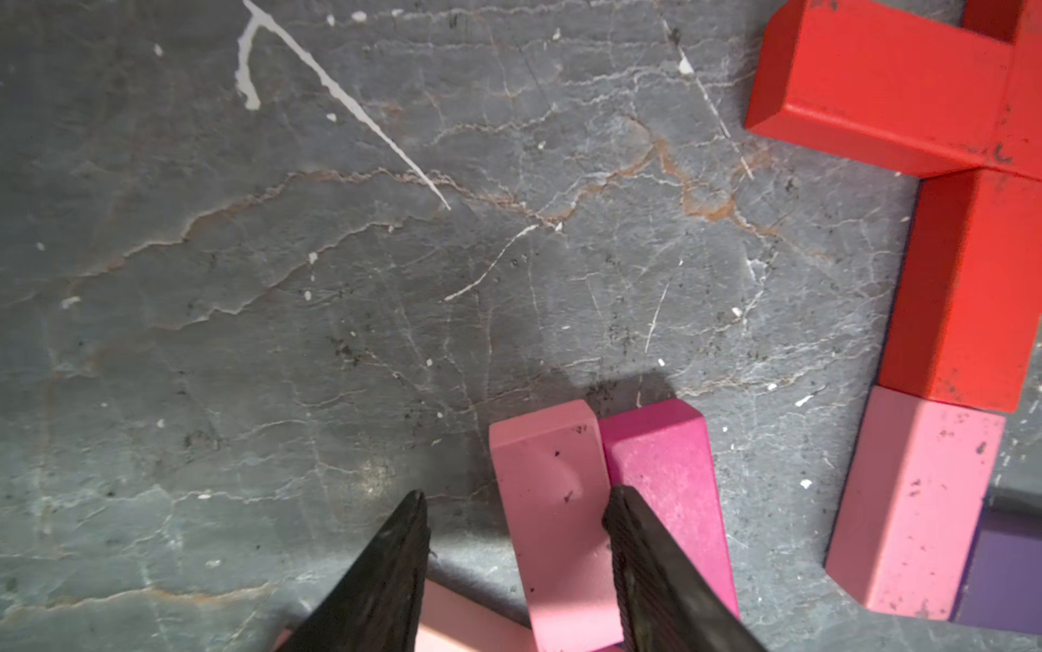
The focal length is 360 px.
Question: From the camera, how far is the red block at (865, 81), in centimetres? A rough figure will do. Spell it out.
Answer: Nine centimetres.

